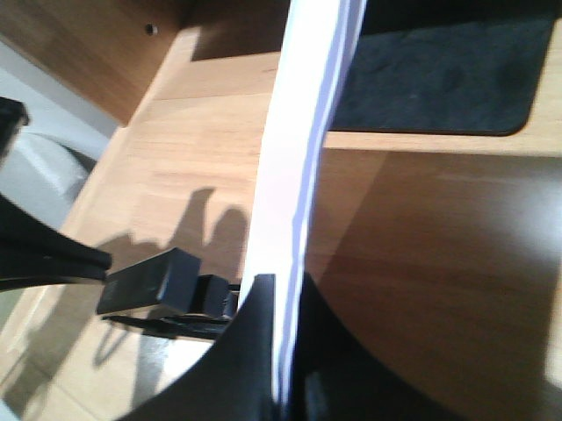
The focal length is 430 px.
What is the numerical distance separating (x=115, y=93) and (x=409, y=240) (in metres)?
0.390

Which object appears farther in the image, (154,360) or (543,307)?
(154,360)

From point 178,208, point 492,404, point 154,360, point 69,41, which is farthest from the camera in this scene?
point 69,41

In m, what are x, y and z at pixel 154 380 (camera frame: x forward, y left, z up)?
(0.311, 0.091, -0.134)

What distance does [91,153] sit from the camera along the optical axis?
65.5 centimetres

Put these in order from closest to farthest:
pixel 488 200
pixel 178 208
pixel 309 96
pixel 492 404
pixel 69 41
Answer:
pixel 309 96 → pixel 492 404 → pixel 488 200 → pixel 178 208 → pixel 69 41

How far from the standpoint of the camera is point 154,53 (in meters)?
0.532

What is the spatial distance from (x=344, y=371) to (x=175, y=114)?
1.448ft

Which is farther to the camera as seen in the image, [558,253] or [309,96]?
[558,253]

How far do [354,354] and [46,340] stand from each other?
427 millimetres

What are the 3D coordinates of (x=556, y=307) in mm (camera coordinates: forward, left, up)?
(206, -131, -54)

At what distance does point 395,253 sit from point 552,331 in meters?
0.087

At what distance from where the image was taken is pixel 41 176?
67.0 cm

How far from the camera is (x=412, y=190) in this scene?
27.4cm

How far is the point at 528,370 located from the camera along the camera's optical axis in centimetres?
20.2

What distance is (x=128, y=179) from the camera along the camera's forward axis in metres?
0.460

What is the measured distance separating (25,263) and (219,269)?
0.141 meters

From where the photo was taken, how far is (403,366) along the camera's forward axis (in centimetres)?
22.9

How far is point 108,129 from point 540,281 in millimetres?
492

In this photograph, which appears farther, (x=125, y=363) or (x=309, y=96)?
(x=125, y=363)

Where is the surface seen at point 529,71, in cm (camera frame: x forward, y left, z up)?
(25.9, -14.9, 7.4)

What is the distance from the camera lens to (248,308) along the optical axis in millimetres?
91

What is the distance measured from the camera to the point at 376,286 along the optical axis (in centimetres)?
25.7
